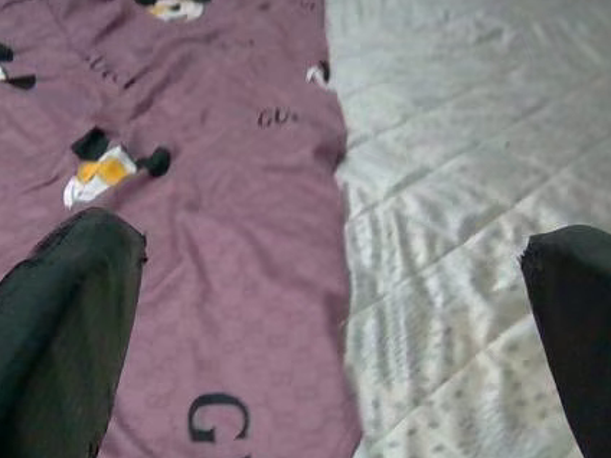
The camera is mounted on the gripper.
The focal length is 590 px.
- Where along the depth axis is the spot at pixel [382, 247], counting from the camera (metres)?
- 0.589 metres
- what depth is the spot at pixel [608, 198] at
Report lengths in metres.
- 0.670 metres
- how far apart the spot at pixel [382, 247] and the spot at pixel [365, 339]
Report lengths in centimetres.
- 11.8 centimetres
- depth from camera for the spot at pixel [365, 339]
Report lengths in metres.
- 0.503 metres
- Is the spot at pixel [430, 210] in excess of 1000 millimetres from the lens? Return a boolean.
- false
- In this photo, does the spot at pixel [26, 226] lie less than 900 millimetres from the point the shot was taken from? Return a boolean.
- true
